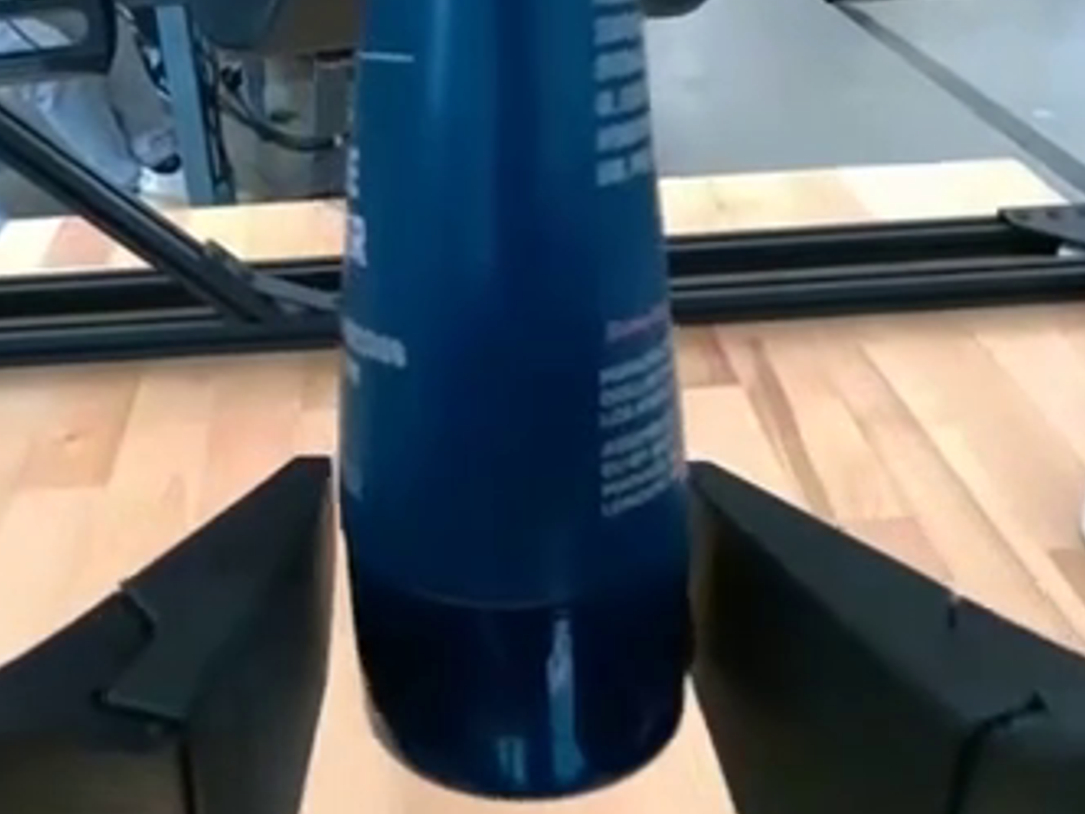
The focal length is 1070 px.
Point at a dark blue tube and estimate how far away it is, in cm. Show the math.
Location: (508, 436)
Opposite edges: (349, 276), (662, 265)
Size in the image = √((662 - 349)² + (276 - 265)²) = 313 px
Real size ≈ 2.2 cm
Distance from the camera = focal length × real size / size in the image = 1070 × 2.2 / 313 = 7.5 cm
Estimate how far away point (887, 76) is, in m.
3.096
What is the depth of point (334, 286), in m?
0.642
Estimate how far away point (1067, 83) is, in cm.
300.1
